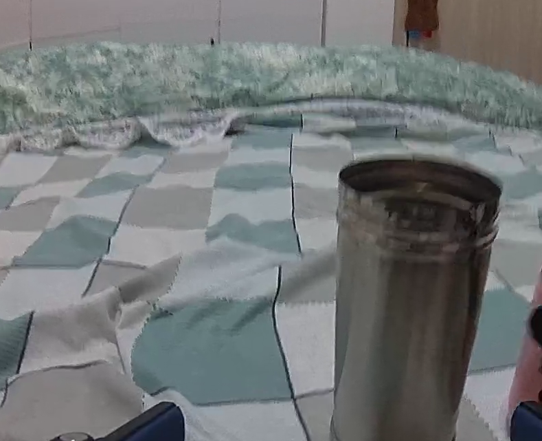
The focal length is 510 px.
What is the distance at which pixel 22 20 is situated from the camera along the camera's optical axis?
199.3 cm

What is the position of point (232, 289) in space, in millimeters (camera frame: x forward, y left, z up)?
(389, 30, -52)

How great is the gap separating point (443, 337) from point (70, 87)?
42.53 inches

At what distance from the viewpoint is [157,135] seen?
0.899 meters

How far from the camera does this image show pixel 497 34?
6.797ft

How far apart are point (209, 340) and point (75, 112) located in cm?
82.2

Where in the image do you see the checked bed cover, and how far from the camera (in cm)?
[41,261], 47.1 cm

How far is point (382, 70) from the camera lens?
1020 mm

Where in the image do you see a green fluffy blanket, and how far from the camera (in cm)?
(213,88), 100.3 cm

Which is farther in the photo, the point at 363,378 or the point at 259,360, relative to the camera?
the point at 259,360

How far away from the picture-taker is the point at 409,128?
0.945 metres

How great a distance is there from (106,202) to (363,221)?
48.5 centimetres

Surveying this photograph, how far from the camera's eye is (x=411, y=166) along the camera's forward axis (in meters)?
0.202

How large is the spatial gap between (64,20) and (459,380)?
2.273 m

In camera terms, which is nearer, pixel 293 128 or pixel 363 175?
pixel 363 175

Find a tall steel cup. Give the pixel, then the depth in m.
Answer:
(409, 319), 0.180 m

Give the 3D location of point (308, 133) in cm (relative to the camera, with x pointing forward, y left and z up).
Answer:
(92.4, -6.6, 15.8)

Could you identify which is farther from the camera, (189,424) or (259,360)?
(259,360)

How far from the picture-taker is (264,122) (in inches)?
37.34

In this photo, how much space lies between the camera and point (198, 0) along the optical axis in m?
2.008
